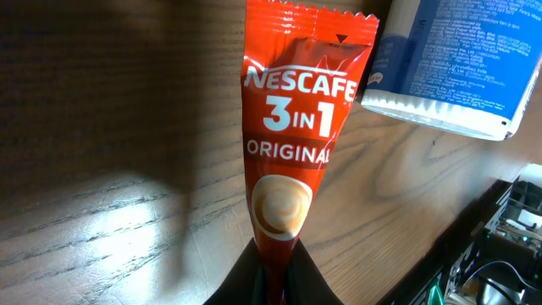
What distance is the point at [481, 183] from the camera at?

About 44.9 cm.

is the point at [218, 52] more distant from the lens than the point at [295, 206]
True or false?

True.

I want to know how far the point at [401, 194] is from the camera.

About 26.1 cm.

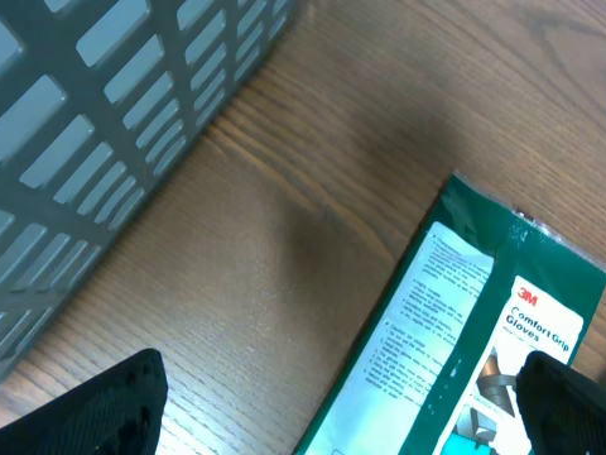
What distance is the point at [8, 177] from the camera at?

About 12.1 cm.

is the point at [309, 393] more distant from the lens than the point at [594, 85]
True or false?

False.

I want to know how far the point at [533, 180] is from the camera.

About 30.7 cm.

